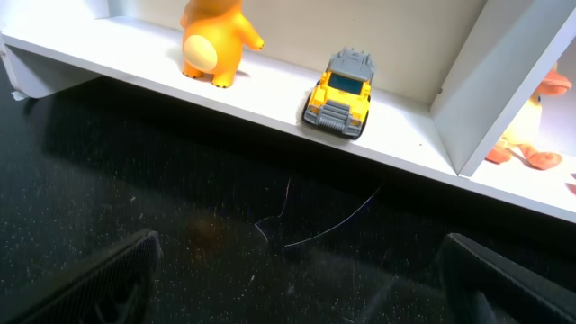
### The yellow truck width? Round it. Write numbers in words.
five centimetres

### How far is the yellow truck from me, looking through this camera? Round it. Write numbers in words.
twenty-seven centimetres

